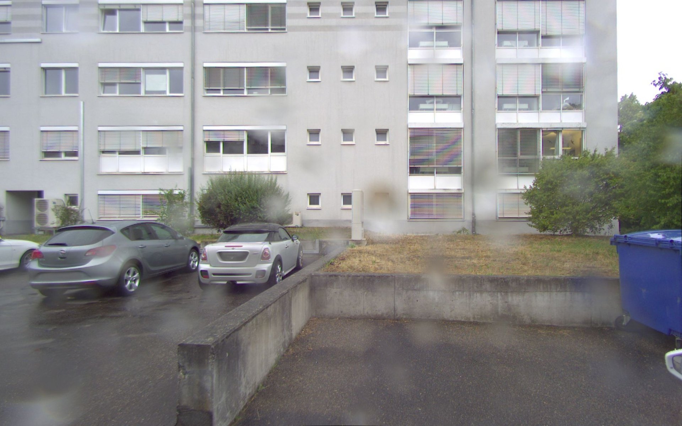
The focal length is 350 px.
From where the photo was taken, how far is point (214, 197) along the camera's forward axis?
41.4ft

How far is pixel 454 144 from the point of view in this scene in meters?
18.8

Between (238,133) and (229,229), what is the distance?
11.5 metres

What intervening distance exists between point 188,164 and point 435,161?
485 inches

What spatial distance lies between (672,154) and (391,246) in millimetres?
6617

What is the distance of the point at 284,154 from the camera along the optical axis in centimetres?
1742

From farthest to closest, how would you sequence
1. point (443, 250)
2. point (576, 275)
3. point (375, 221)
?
point (375, 221) → point (443, 250) → point (576, 275)

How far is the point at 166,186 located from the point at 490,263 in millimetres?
16088

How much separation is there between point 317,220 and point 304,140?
3924mm

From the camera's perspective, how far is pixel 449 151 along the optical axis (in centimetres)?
1731

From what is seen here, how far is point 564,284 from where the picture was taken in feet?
16.1

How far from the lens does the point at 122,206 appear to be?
57.3 ft

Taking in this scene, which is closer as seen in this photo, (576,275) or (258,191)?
(576,275)

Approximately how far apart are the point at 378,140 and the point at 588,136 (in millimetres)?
10379

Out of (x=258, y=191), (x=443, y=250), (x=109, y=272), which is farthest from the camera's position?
(x=258, y=191)

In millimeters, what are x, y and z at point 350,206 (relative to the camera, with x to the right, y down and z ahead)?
(203, -268, 11042)

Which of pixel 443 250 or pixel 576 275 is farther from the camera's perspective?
pixel 443 250

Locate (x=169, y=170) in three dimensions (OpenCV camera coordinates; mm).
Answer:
(-8662, -2138, 17357)

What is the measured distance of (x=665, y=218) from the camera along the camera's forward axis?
8.18 metres

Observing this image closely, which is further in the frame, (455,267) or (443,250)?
(443,250)

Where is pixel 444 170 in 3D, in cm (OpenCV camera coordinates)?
(505, -216, 1748)

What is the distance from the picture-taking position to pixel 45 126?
57.0 ft

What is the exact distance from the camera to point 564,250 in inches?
336
